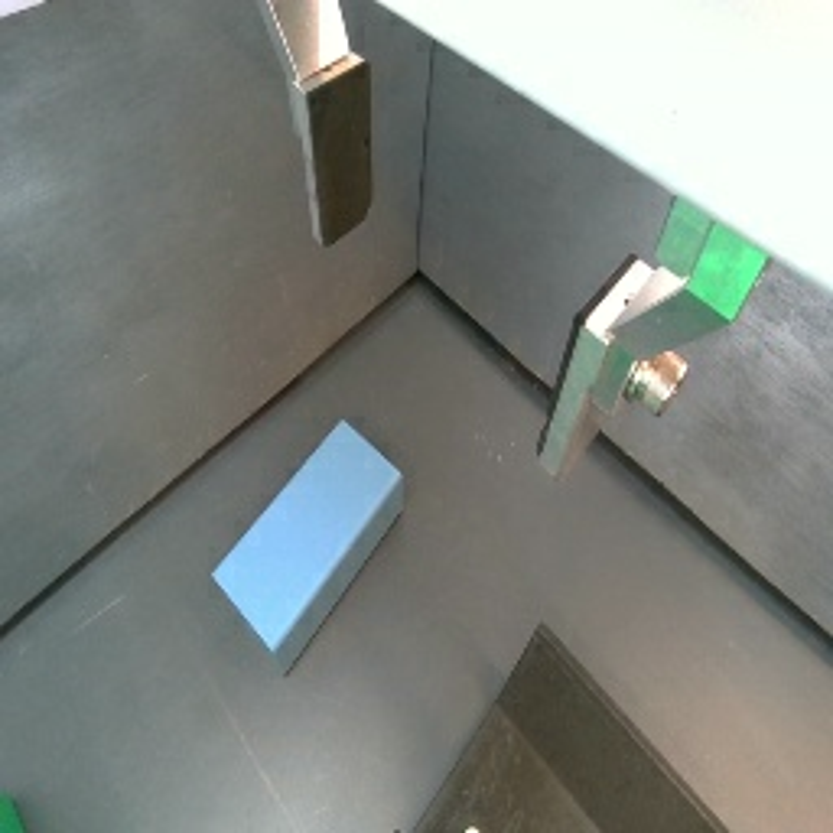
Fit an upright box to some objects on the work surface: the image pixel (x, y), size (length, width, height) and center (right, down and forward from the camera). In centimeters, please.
- blue rectangular block: [304, 551]; [9.8, 5.1, 3.2]; [-5.6, 5.5, 28.9] cm

